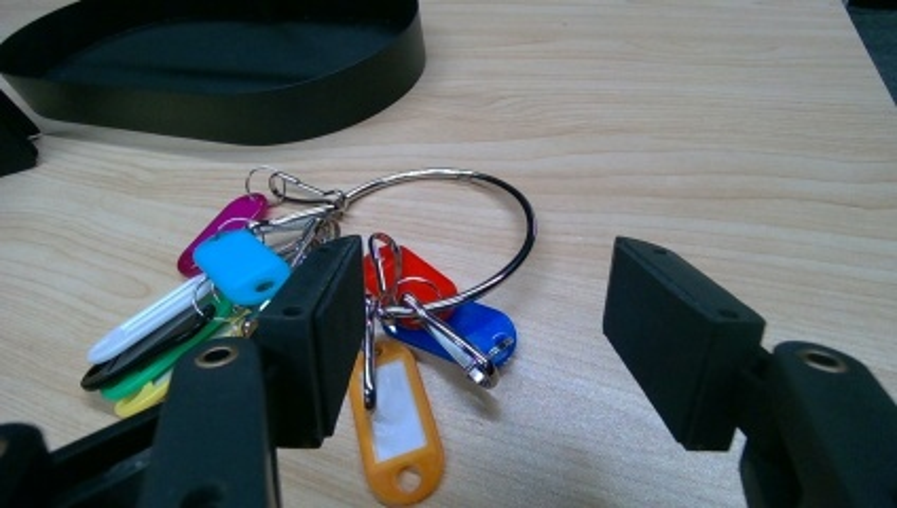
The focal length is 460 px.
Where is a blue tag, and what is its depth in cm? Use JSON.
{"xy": [248, 269], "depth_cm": 15.3}
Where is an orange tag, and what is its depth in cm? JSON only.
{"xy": [403, 458], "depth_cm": 12.2}
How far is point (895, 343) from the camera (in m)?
0.131
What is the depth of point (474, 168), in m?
0.206
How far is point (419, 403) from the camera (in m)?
0.132
